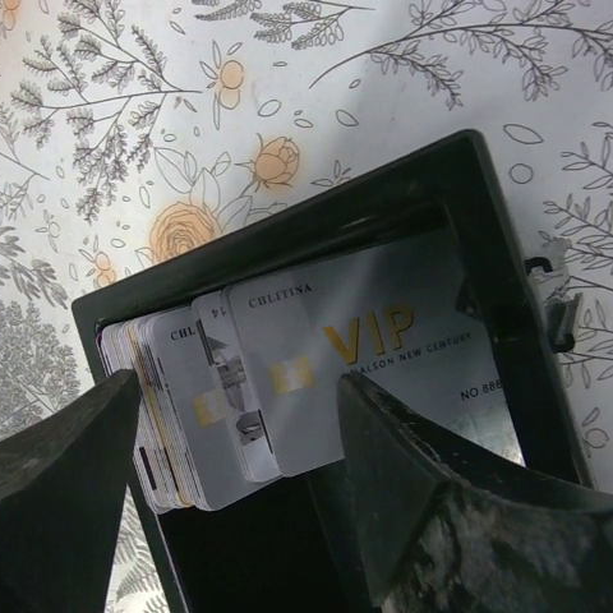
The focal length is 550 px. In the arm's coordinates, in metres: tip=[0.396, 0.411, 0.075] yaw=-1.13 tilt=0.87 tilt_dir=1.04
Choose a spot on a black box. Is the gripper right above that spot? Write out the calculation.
Black box: pixel (276, 233)
Going straight down, the gripper lands at: (238, 380)
Gap right in the picture ≈ 0.010 m
Gap up in the picture ≈ 0.040 m
Picture right, in the arm's axes = (cos(yaw), sin(yaw)) = (cos(-1.13), sin(-1.13)) = (0.427, -0.904)
Picture up, in the arm's axes = (-sin(yaw), cos(yaw)) = (0.904, 0.427)
Move = gap right × picture right + gap up × picture up = 0.010 × (0.427, -0.904) + 0.040 × (0.904, 0.427) = (0.040, 0.008) m
Target = tip + move = (0.396, 0.411) + (0.040, 0.008) = (0.436, 0.419) m
Length of the move = √(0.040² + 0.008²) = 0.041 m
Lined up (within 0.02 m)? 0.041 ≥ 0.02, so no
